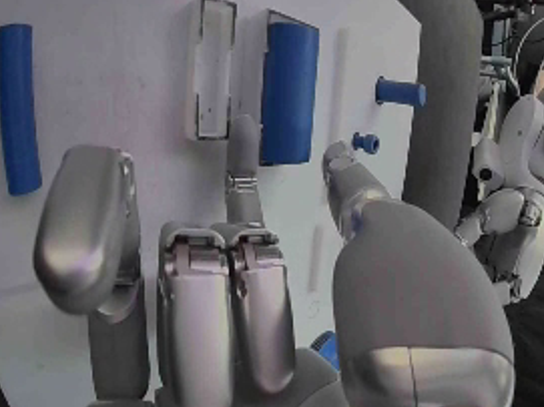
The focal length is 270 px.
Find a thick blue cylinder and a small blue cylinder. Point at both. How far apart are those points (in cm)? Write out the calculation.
Thick blue cylinder: at (290, 65), depth ≈ 12.9 cm
Small blue cylinder: at (388, 91), depth ≈ 21.7 cm
Offset in the image plane ≈ 8.6 cm
Depth offset = 21.7 - 12.9 = 8.8 cm
Total distance = √(offset in the image plane² + depth offset²) = √(8.6² + 8.8²) = 12.3 cm
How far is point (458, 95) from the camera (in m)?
0.453
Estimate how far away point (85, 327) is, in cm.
11.0
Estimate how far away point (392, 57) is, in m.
0.245
